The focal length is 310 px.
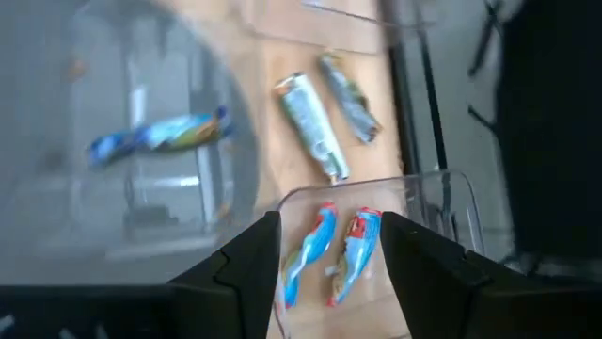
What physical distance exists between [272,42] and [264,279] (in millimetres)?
360

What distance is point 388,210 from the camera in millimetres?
430

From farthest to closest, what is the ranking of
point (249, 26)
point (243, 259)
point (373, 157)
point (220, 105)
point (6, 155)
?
1. point (373, 157)
2. point (249, 26)
3. point (220, 105)
4. point (6, 155)
5. point (243, 259)

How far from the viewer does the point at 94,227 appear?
0.886 ft

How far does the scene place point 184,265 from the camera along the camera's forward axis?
0.300m

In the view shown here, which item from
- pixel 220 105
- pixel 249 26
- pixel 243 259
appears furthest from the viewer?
pixel 249 26

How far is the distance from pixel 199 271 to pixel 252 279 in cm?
1.1

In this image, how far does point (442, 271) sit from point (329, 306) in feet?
1.076

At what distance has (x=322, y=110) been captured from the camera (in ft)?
1.237

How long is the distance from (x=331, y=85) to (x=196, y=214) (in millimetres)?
237

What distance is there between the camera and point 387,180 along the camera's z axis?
43.6 cm

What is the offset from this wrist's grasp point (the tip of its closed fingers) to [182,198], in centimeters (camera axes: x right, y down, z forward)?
(-13.2, 0.8, 19.9)

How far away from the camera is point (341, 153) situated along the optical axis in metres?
0.406

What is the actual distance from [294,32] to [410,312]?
15.12 inches

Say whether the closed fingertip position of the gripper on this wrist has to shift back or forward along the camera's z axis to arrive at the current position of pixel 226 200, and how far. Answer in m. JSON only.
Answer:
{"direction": "forward", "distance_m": 0.219}

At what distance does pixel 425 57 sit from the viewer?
49.6 cm

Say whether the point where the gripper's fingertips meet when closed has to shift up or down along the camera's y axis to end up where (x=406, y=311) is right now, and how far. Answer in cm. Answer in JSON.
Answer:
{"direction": "down", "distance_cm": 2.1}

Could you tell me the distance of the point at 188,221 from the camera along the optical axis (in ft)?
1.007

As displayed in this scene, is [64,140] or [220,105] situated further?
[220,105]

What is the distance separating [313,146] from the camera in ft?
1.208

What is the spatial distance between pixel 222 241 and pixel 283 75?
213 mm

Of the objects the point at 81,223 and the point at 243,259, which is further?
the point at 81,223

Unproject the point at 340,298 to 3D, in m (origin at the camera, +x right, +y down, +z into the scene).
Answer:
(0.045, 0.148, 0.356)

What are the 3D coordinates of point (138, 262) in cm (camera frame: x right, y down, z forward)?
(-15.3, 8.5, 28.2)

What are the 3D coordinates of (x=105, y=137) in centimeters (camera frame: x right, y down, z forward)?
(-16.9, -2.9, 25.9)

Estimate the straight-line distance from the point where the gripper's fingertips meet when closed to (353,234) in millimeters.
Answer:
277

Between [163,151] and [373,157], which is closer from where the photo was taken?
[163,151]
